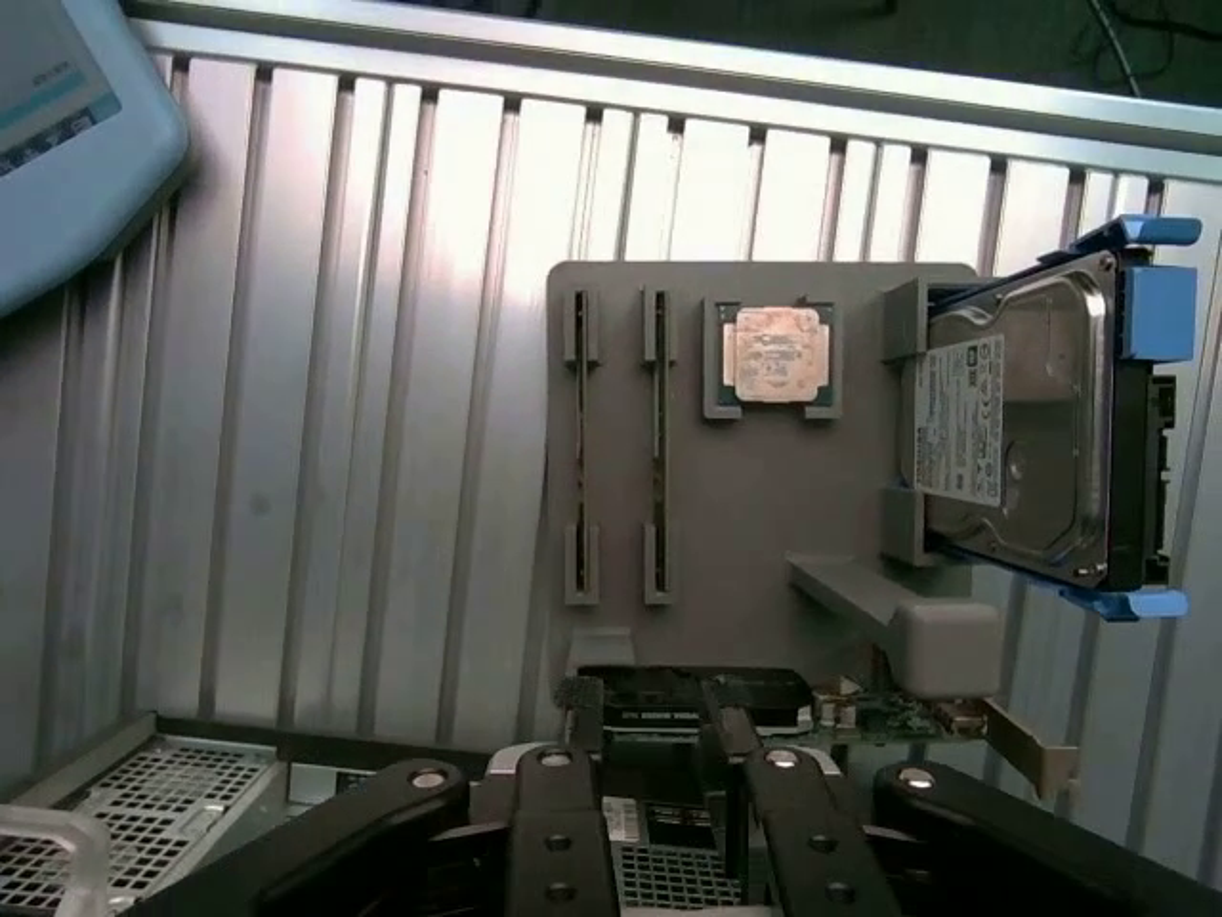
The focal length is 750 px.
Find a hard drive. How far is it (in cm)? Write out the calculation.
Position in the image: (1033, 447)
Opposite edges: (1031, 570), (1045, 268)
Size in pixels = sqrt((1045 - 1031)^2 + (570 - 268)^2) = 302 px
Physical size ≈ 10.1 cm
Distance from the camera = focal length * physical size / size in pixels = 750 * 10.1 / 302 = 25.1 cm
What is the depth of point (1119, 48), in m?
1.22
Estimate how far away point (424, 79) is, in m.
0.36
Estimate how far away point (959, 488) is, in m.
0.30
